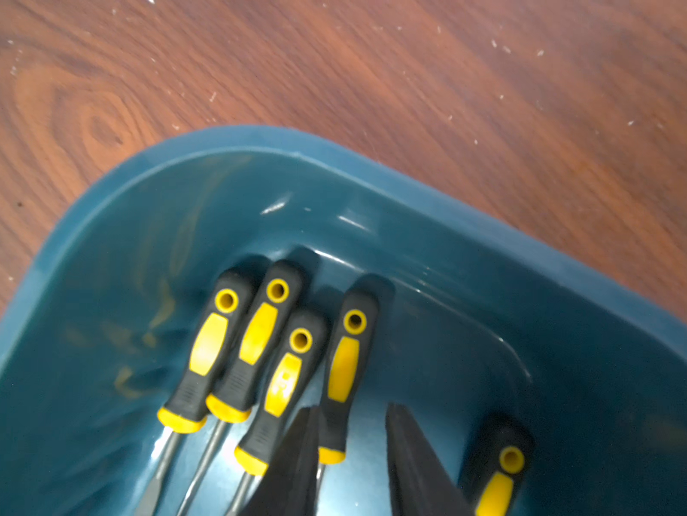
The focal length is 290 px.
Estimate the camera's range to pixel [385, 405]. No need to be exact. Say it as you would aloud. one hundred twenty-four millimetres
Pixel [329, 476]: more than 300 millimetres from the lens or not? no
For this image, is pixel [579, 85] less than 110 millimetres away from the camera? no
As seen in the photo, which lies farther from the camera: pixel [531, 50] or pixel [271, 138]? pixel [531, 50]
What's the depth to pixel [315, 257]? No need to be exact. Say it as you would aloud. one hundred twenty-seven millimetres
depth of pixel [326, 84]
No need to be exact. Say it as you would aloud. one hundred forty-one millimetres
